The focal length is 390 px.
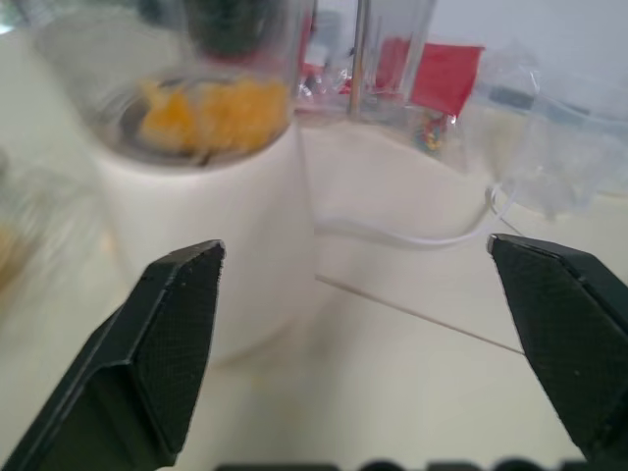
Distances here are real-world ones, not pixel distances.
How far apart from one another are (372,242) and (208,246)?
26.0 centimetres

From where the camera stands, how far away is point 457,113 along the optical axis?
17.67 inches

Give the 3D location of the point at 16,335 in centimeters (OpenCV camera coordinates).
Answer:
(-20.1, 6.8, 25.9)

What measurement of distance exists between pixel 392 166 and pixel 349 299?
18.8cm

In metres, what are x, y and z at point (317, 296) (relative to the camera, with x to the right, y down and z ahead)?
(0.005, 0.049, 0.303)

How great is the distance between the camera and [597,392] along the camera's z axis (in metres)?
0.065

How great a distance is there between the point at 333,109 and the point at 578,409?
439 millimetres

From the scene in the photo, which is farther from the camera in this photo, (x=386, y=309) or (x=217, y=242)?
(x=386, y=309)

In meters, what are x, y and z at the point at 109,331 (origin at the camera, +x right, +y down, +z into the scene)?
(-0.033, 0.016, 0.062)

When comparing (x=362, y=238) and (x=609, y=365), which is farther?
(x=362, y=238)

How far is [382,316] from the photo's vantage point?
29.6 centimetres

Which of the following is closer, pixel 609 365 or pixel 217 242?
pixel 609 365

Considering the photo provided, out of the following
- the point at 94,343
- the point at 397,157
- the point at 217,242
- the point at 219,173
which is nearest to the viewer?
the point at 94,343

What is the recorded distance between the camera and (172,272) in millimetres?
74

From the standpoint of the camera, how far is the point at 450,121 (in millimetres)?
448

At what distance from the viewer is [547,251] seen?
0.081 meters

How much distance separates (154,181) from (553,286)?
0.156 metres

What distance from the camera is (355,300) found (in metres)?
0.304

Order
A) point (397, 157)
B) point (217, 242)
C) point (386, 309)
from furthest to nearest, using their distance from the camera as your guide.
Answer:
1. point (397, 157)
2. point (386, 309)
3. point (217, 242)

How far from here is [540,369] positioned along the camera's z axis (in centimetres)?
8.2

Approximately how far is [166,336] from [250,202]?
0.419 ft

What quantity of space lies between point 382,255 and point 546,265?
257mm

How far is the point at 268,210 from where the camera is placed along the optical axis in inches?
7.90
